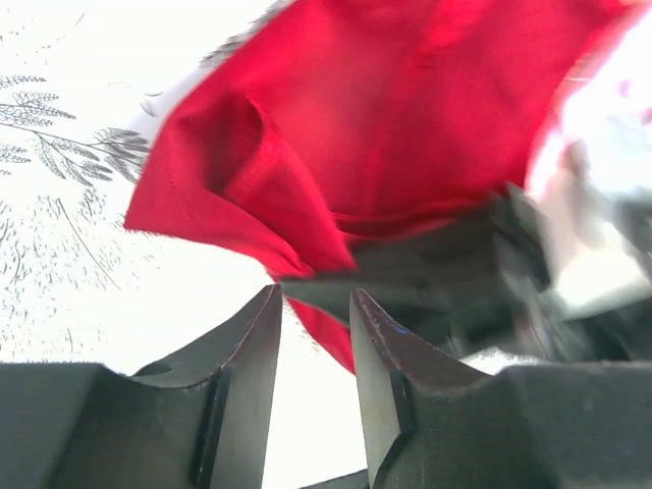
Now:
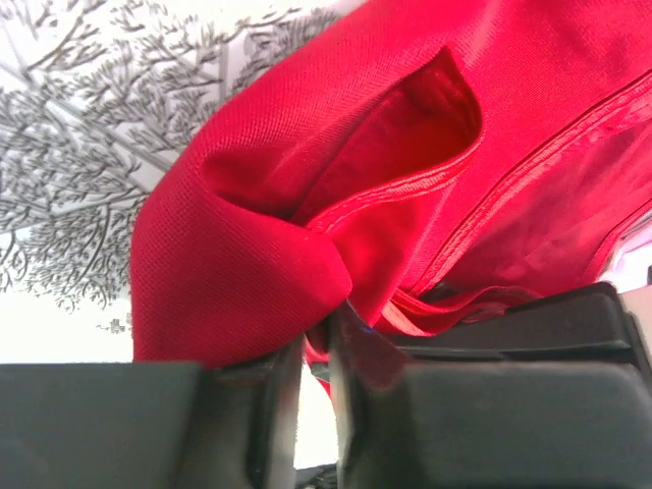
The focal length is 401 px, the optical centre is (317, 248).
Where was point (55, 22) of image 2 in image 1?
[11, 268]
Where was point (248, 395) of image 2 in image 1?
on the gripper
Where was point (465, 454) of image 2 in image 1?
on the gripper
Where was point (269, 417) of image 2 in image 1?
on the gripper
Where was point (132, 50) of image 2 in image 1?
[45, 263]
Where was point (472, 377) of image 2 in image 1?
on the gripper
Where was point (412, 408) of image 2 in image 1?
on the gripper
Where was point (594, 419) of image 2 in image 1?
on the gripper
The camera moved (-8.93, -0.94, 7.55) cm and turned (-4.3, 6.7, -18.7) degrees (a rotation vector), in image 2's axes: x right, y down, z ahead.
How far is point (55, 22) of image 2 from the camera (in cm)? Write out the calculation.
Same point in image 1: (11, 268)
Lens distortion: small
Corrected for the turn = (11, 268) rotated by (4.3, -6.7, 18.7) degrees = (-57, 120)
Shift in x = -57 − 55 = -112 px
Pixels from centre = -57 − 317 = -374 px
Depth = (focal length × move right − pixels from centre × move ahead) / shift = (401 × (-8.93) − (-374) × 7.55) / (-112) = (-3580.93 − (-2823.7)) / (-112) = -757.23 / (-112) = 6.8 cm
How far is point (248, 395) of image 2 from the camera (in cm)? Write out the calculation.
Same point in image 1: it moves with the camera, so can't triangulate
Depth ≈ 4.4 cm
